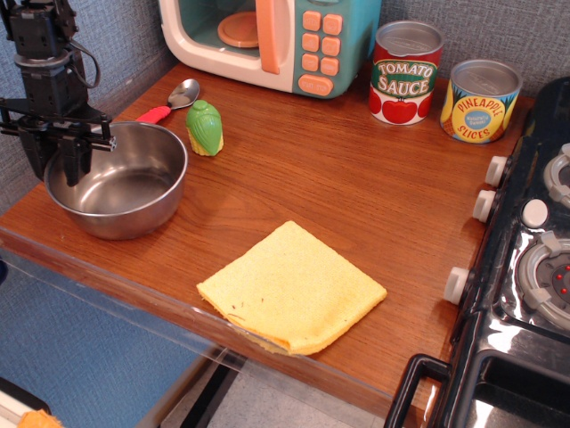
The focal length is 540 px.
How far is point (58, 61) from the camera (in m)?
0.41
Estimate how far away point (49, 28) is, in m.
0.40
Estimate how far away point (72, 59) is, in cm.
43.8
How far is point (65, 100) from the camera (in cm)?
43.8
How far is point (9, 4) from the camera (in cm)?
40.7
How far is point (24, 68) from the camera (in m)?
0.41
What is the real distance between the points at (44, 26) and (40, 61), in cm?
2.7
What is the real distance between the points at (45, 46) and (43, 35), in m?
0.009
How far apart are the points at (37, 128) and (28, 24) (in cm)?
9.2
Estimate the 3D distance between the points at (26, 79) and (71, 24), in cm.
5.6
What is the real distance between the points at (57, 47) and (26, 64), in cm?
2.7
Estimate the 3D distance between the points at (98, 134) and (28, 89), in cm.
6.1
